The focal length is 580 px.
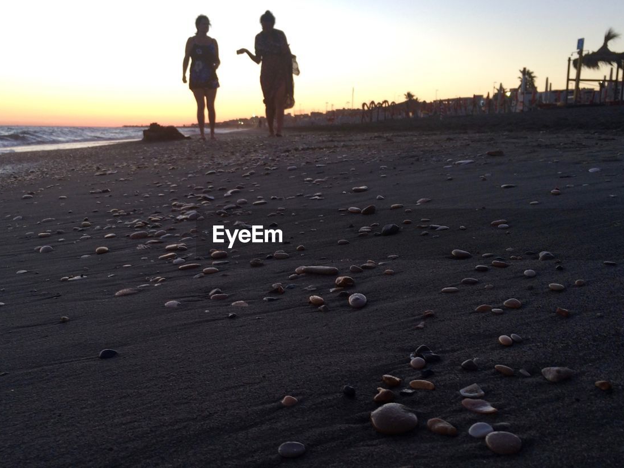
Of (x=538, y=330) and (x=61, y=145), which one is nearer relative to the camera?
(x=538, y=330)

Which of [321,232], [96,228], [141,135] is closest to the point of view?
[321,232]

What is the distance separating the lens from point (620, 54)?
1203 inches

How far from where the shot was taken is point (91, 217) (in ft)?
16.6

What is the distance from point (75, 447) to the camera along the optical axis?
1.44 m

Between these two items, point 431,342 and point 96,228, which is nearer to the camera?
point 431,342

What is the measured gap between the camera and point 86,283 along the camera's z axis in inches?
121

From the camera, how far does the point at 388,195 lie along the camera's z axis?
4.73m

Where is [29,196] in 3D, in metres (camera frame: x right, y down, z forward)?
(-3.22, -0.43, 6.57)

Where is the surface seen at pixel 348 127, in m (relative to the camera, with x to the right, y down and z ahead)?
(1.59, -4.62, 25.10)

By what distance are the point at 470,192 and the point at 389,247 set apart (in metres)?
1.51

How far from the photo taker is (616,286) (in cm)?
225

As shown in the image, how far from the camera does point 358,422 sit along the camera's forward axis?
1.48m

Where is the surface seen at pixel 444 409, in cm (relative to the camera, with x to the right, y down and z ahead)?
(34, 45, 150)

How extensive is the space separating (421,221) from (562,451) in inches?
100

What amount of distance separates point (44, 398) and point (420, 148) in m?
7.08

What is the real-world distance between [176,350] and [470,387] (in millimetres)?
1024

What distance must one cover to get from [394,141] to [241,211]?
608 cm

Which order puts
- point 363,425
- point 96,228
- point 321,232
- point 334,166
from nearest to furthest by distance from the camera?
point 363,425
point 321,232
point 96,228
point 334,166

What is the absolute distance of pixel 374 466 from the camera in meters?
1.30

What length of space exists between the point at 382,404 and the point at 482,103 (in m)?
45.9

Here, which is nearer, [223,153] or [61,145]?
[223,153]

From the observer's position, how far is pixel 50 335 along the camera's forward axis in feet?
7.51
